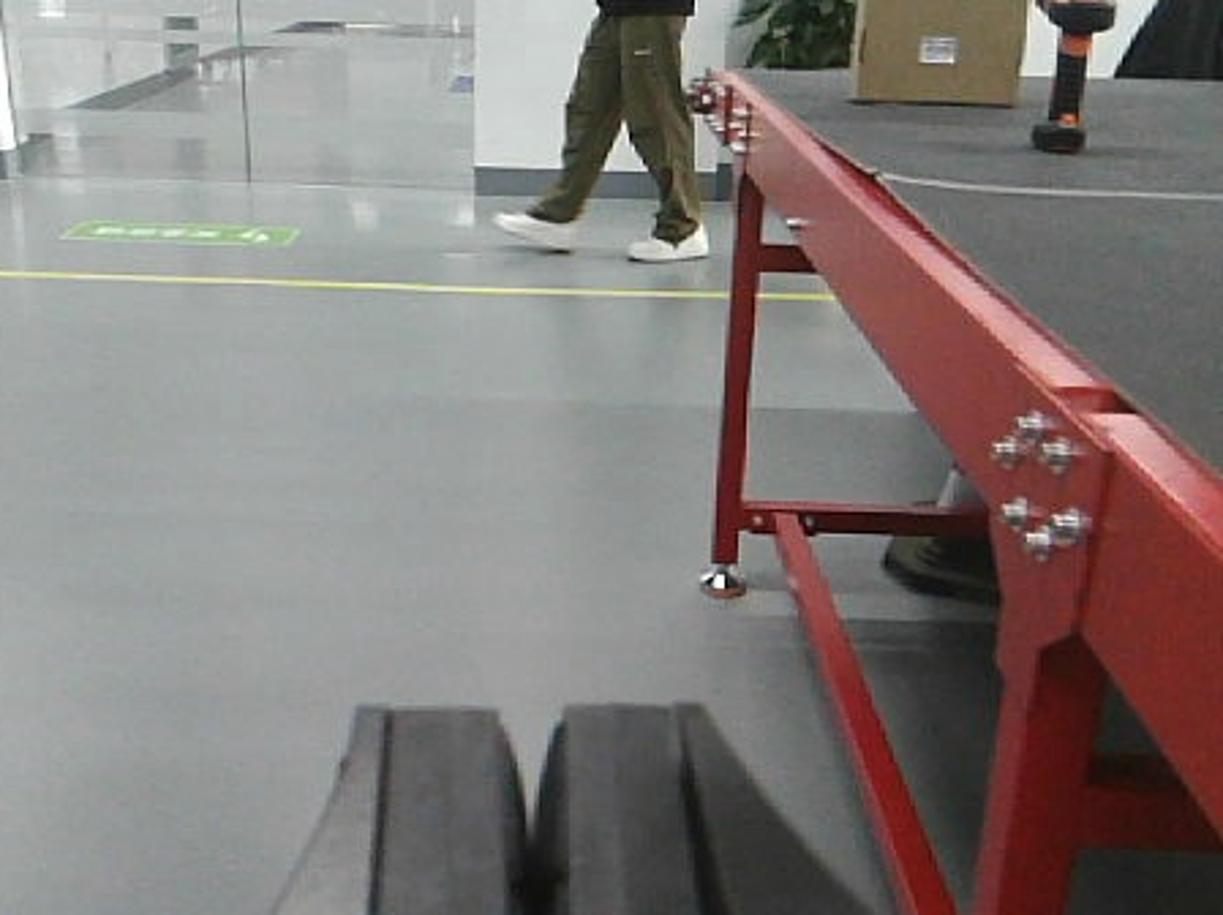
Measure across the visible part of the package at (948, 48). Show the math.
True size ≈ 23.1 cm
Endpoints: (853, 45), (1022, 52)
Size in the image = √((1022 − 853)² + (52 − 45)²) = 169 px
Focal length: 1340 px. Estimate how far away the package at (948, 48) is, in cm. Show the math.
Distance from the camera = focal length × true size / size in the image = 1340 × 23.1 / 169 = 183.2 cm
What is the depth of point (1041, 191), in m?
1.25
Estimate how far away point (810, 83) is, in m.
2.26
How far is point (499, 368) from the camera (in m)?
3.24
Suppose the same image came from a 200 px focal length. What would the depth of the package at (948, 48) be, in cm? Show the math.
Distance from the camera = focal length × true size / size in the image = 200 × 23.1 / 169 = 27.3 cm
